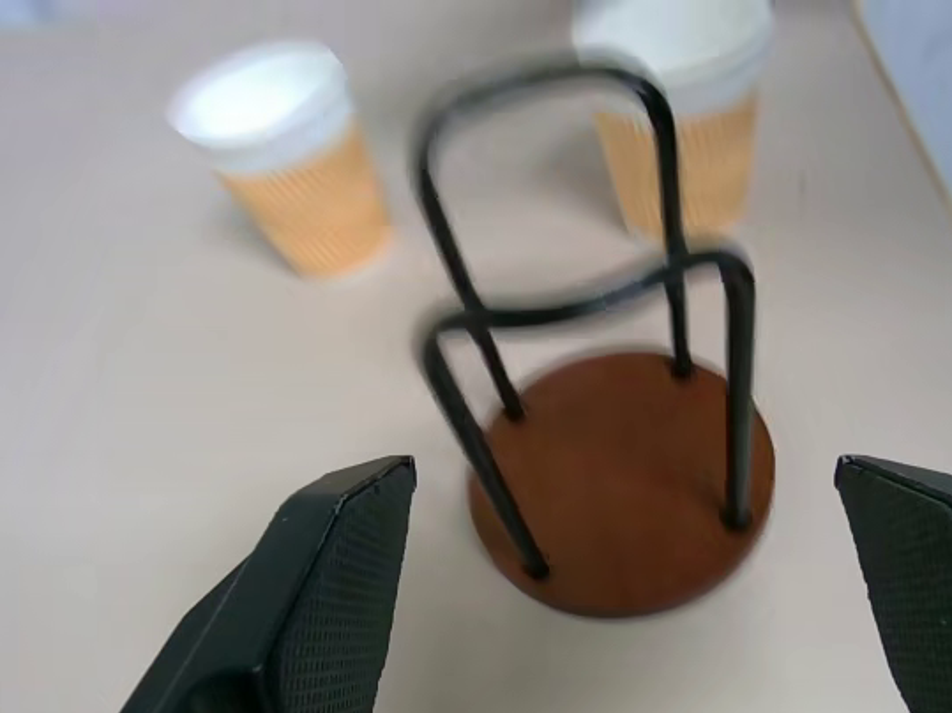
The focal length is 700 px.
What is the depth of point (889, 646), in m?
0.090
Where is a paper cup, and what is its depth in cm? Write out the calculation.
Pixel: (292, 175)
Edges: (240, 203), (354, 108)
Size in pixels = sqrt((354 - 240)^2 + (203 - 108)^2) = 148 px
True size ≈ 6.5 cm
Depth = focal length * true size / size in pixels = 700 * 6.5 / 148 = 30.7 cm
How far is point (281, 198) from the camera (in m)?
0.301
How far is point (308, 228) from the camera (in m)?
0.317
